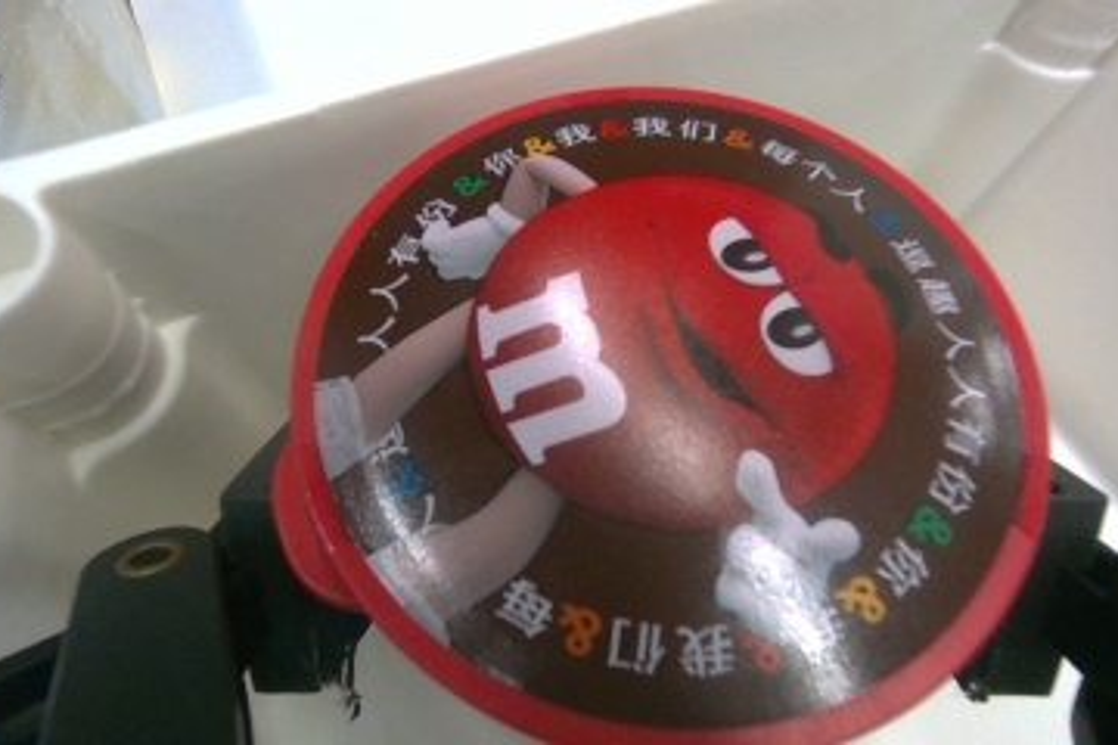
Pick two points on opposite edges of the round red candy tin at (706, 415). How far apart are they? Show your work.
Real size ~ 5.9 cm
Opposite edges: (293, 415), (1045, 415)
Apparent size = 1045 - 293 = 752 px
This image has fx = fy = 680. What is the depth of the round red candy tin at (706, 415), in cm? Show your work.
Depth = focal length * real size / apparent size = 680 * 5.9 / 752 = 5.3 cm
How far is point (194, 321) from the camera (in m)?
0.09
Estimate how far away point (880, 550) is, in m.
0.05
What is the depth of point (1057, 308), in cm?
14.7
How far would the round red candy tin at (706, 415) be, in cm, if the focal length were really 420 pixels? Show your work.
Depth = focal length * real size / apparent size = 420 * 5.9 / 752 = 3.3 cm
